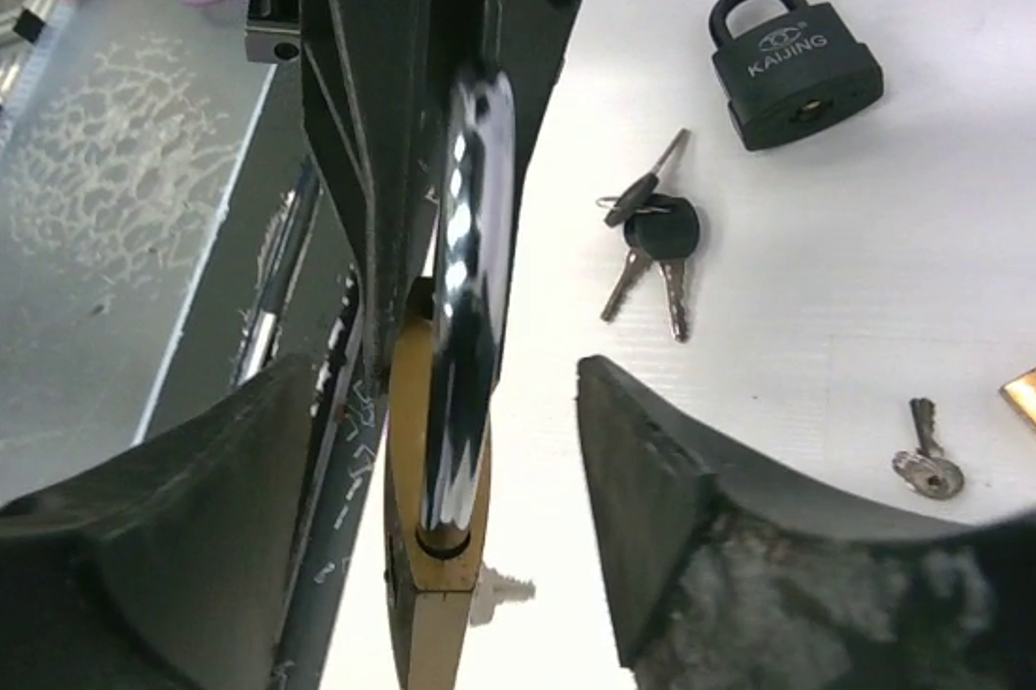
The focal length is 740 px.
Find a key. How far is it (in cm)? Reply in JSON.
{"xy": [922, 467], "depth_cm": 24.3}
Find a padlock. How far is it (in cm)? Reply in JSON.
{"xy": [798, 72], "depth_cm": 29.6}
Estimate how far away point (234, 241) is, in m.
0.463
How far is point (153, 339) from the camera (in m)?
0.464
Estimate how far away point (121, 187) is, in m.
0.556
